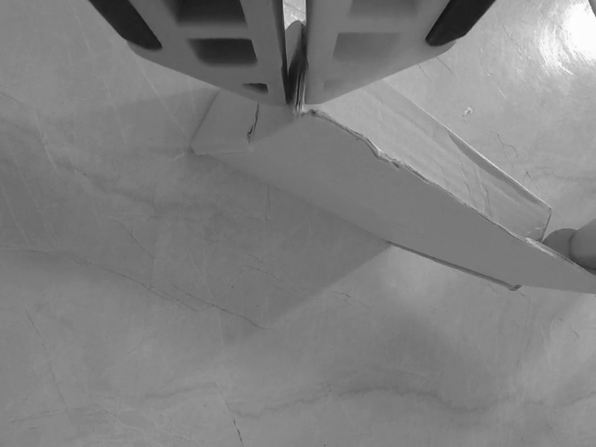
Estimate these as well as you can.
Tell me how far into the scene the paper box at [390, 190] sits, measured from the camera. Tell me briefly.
Roughly 13.0 centimetres.
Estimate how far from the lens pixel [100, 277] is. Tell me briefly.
The camera is 19.1 centimetres from pixel [100, 277].
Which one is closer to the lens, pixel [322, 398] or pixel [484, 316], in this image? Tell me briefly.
I'd say pixel [322, 398].
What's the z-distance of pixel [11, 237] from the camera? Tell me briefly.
About 17.3 centimetres from the camera.
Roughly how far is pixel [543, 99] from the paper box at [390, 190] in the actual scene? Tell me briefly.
It comes to 26.9 centimetres.
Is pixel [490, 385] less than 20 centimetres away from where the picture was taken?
no
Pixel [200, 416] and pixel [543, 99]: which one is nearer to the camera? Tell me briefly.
Pixel [200, 416], by the look of it.
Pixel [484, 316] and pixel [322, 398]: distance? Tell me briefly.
About 16.4 centimetres apart.
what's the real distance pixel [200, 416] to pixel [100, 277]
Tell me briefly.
Just about 10.7 centimetres.
